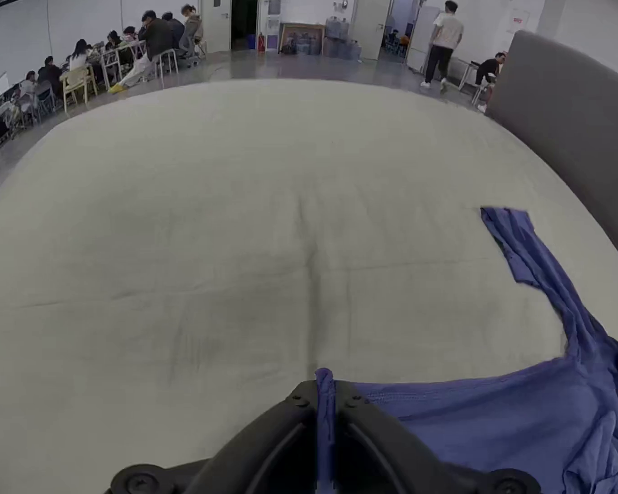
Q1. How far back from the lens is point <217, 408> (cm)? Answer in a sentence.
A1. The camera is 16.5 cm from point <217, 408>.

Q2. How far would I have to move to get from point <187, 375> to point <425, 338> in a straight line (cm)? Tell me briefly.
A2. Close to 21.7 cm.

Q3. Compute the norm of the vector from point <226, 332> to point <432, 83>. (in cm) Tell me briefly.
A3. Somewhere around 609.7 cm.

Q4. Looking at this photo, what's the depth of point <187, 375> (cm)? Tell me briefly.
A4. Estimated at 18.0 cm.

Q5. What is the depth value of point <393, 143> (cm)? Tell me briefly.
A5. 48.8 cm, roughly.

Q6. what depth is point <226, 332> at
(in cm) Answer in a sentence.
A6. That's 20.9 cm.

Q7. What's the depth to point <425, 338> (cm)? Answer in a sentence.
A7. Point <425, 338> sits about 21.6 cm away.

